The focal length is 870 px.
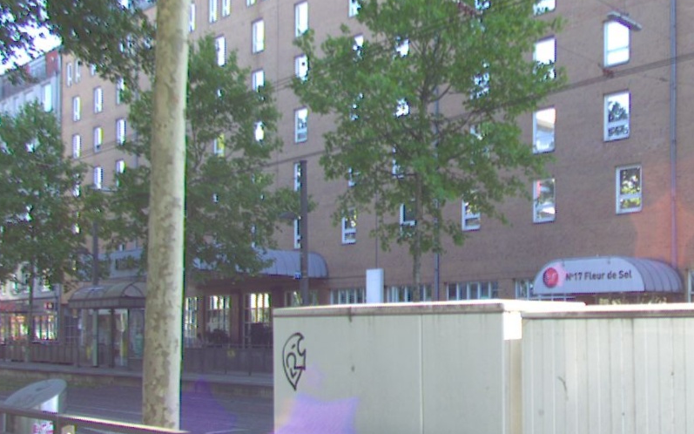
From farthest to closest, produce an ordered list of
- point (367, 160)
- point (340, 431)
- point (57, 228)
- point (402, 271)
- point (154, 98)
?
point (57, 228), point (402, 271), point (367, 160), point (340, 431), point (154, 98)

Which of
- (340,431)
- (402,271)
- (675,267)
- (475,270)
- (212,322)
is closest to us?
(340,431)

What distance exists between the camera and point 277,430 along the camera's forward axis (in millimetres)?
14562

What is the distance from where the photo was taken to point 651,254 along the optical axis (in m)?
30.7

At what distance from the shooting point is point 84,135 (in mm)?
66196

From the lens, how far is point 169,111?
440 cm

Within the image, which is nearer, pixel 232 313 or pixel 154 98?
pixel 154 98

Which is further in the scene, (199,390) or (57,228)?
(57,228)

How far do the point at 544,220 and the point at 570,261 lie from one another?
7.11ft

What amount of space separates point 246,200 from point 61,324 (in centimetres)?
4246

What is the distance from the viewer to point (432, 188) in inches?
890

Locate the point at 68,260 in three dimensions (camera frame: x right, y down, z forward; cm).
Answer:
(-1232, 197, 3997)

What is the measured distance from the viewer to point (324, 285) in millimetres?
44351

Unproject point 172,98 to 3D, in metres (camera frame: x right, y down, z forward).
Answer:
(-0.83, -0.54, 4.38)

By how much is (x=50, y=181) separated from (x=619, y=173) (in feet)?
84.4

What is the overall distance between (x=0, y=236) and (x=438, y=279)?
2017 centimetres

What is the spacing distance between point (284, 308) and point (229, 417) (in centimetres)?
1446

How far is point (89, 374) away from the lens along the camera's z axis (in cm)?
3149

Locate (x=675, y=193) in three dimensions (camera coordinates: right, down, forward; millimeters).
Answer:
(11688, -823, 30278)

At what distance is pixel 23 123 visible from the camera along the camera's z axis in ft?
134

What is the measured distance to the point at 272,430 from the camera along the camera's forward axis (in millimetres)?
14350

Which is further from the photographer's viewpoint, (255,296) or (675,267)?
(255,296)

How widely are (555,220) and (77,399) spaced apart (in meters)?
19.4
